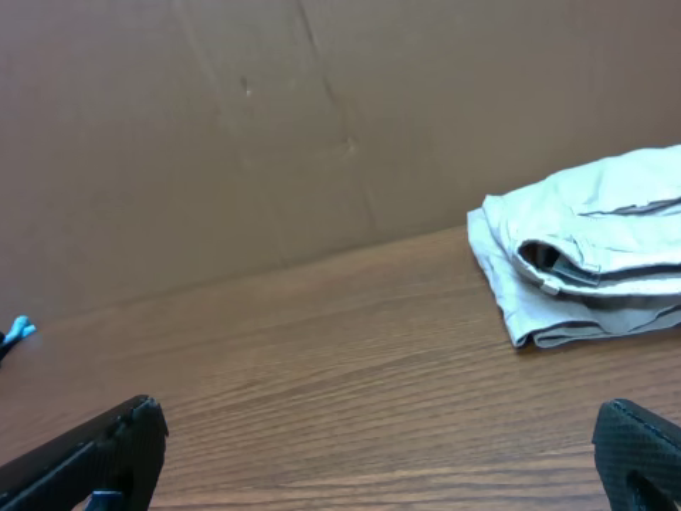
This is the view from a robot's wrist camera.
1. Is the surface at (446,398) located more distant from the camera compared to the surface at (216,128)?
No.
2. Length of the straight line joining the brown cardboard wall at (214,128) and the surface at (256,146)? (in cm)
5.8 cm.
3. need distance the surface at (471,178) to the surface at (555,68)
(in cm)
16.5 cm.
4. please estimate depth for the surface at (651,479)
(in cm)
7.2 cm.
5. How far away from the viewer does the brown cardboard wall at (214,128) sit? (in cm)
62.4 cm.
